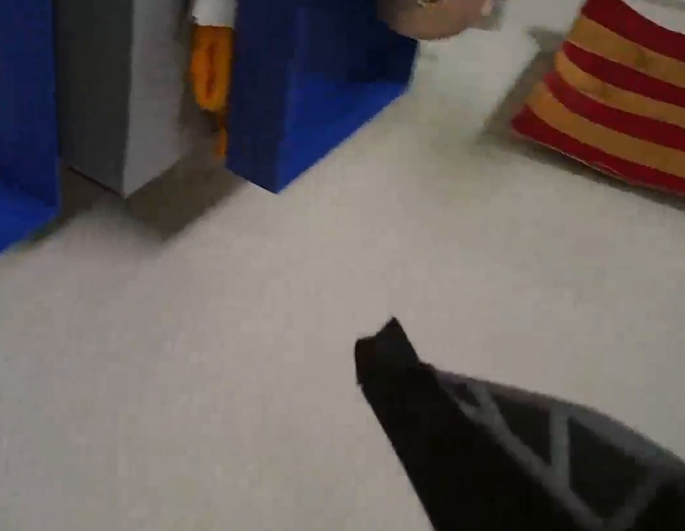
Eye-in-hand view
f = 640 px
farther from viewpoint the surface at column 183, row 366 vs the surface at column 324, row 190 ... The surface at column 324, row 190.
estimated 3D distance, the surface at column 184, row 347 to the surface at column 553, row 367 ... 7.8 in.
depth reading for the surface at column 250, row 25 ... 11.2 in.
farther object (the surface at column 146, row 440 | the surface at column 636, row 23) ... The surface at column 636, row 23.
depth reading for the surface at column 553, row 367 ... 14.5 in.
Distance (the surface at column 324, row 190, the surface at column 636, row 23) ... 18.5 in.
